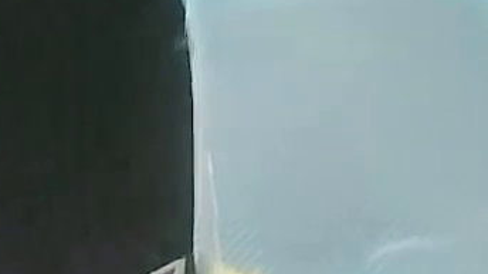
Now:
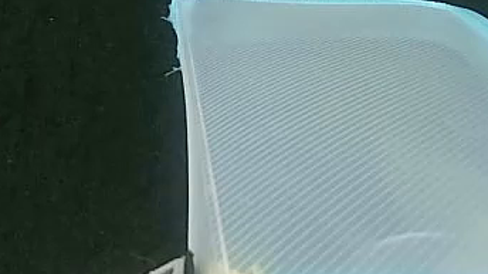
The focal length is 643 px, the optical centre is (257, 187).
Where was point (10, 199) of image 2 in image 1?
[6, 164]
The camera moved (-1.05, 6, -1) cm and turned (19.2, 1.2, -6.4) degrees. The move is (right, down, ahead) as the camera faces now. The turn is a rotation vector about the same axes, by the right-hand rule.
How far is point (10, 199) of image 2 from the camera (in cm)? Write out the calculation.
In image 1: (6, 164)
Lens distortion: small
With the camera's turn undone = (6, 164) rotated by (-19.2, -1.2, 6.4) degrees = (-28, 355)
Shift in y = 355 − 199 = 156 px
Pixels from centre = 355 − 187 = 168 px
Depth = (focal length × move down − pixels from centre × move ahead) / shift = (643 × 6 − 168 × (-1)) / 156 = (3858 − (-168)) / 156 = 4026 / 156 = 25.8 cm
